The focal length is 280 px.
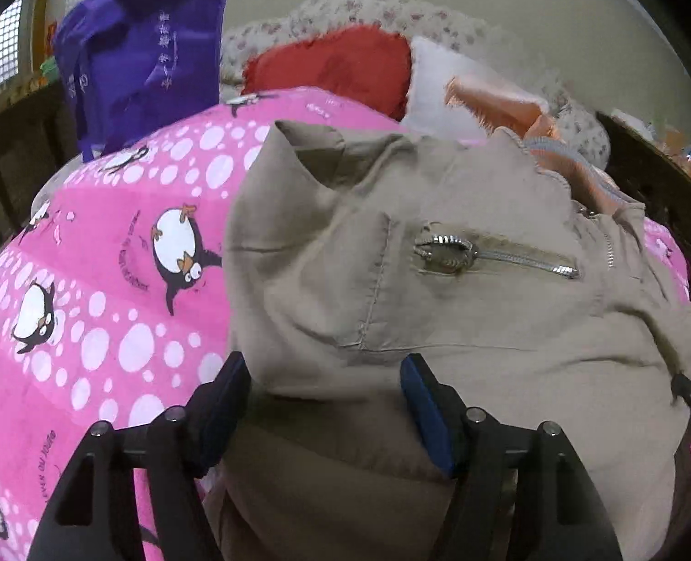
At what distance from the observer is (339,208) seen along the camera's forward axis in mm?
124

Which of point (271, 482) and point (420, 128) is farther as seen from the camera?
point (420, 128)

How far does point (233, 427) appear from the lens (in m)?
0.080

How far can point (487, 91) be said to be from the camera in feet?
1.380

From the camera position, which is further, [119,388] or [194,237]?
[194,237]

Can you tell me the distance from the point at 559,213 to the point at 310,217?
0.154 metres

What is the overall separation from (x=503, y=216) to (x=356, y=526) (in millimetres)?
155

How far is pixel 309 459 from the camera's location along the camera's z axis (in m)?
0.087

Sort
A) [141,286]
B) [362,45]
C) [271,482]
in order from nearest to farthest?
[271,482]
[141,286]
[362,45]

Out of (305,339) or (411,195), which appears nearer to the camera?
(305,339)

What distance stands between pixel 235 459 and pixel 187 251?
0.101m

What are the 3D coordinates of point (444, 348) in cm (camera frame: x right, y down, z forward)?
(4.2, 2.8, 11.1)

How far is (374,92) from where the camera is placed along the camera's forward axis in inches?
20.78

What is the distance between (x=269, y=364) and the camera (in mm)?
97

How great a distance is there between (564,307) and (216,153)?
0.694ft

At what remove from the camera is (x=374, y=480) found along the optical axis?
8.3cm

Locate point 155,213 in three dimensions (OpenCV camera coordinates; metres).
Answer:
(-0.108, -0.040, 0.132)

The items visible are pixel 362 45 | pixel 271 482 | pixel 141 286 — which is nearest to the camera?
pixel 271 482

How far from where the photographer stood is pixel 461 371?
106 mm

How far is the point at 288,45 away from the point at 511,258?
69.7cm

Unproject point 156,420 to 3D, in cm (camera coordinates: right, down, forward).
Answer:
(-5.3, 4.0, 5.9)

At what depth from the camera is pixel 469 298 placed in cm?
11.7

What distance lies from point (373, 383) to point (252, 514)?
0.070 meters
